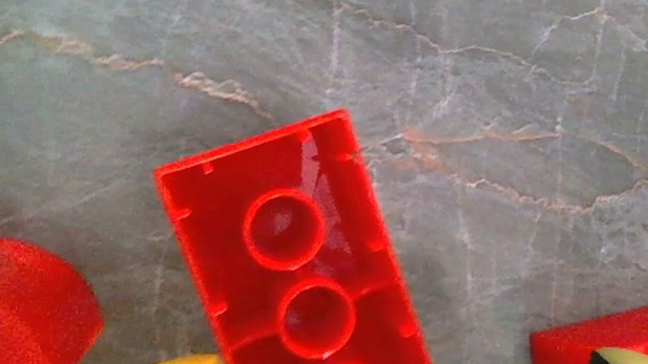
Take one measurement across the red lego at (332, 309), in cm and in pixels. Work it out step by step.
Physical size ≈ 3.1 cm
Opposite edges: (221, 347), (404, 286)
Size in pixels = √((404 - 221)² + (347 - 286)²) = 193 px
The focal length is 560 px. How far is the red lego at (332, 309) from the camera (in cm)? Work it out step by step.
Distance = focal length × physical size / size in pixels = 560 × 3.1 / 193 = 9.0 cm
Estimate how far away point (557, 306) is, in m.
0.131
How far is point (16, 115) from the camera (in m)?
0.098
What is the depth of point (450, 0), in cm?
12.1
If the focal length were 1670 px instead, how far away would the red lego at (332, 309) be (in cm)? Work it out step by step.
Distance = focal length × physical size / size in pixels = 1670 × 3.1 / 193 = 26.8 cm
